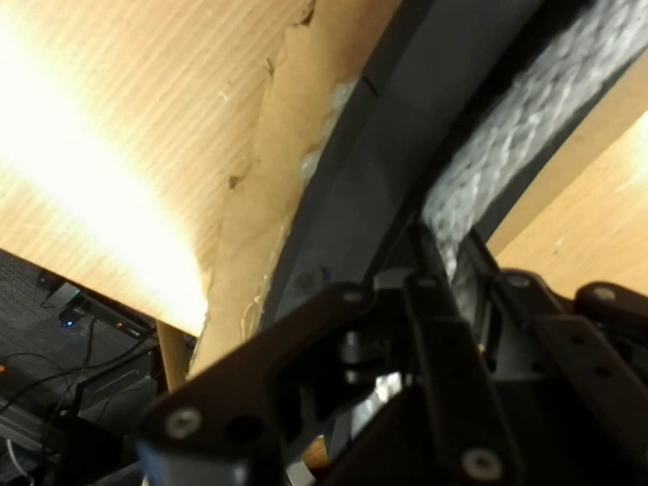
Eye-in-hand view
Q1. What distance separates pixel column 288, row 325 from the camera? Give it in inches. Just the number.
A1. 4.3

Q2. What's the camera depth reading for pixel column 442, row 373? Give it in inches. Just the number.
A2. 3.4

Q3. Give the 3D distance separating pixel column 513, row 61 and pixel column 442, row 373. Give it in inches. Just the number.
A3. 3.8

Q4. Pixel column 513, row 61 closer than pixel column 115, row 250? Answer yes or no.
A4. yes

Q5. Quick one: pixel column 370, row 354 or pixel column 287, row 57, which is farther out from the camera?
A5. pixel column 287, row 57

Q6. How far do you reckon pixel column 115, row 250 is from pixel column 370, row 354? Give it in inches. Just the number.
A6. 6.3

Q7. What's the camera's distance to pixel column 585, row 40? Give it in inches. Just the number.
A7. 5.0

